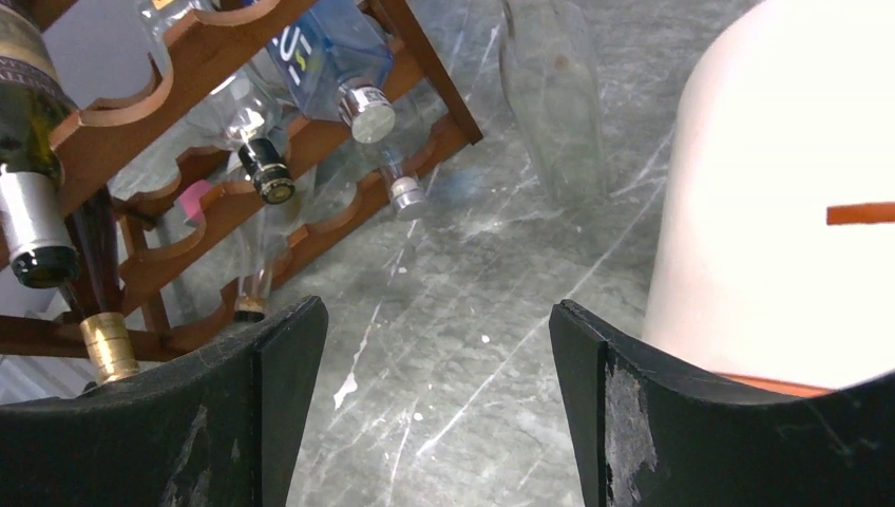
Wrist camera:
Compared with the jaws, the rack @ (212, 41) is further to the left in the image.
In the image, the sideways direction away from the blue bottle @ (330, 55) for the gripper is right.
